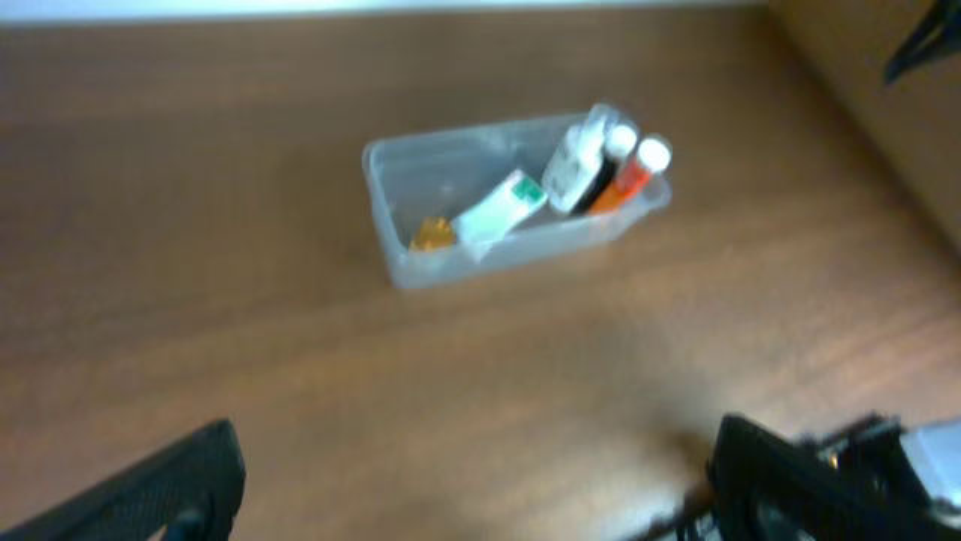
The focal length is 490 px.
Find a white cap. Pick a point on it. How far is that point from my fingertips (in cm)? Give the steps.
Where the fingertips would meet: at (476, 444), depth ≈ 9.5 cm
White cap: at (622, 136), depth ≈ 53.4 cm
Ahead = object depth - fingertip depth = 53.4 - 9.5 = 43.9 cm
Right of the fingertips ≈ 15.6 cm
Down from the fingertips ≈ -18.2 cm
Straight-line distance = √(ahead² + right² + down²) = √(43.9² + 15.6² + (-18.2)²) = 50.0 cm
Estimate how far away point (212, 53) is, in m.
0.594
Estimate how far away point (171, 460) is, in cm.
7.6
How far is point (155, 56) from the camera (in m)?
0.572
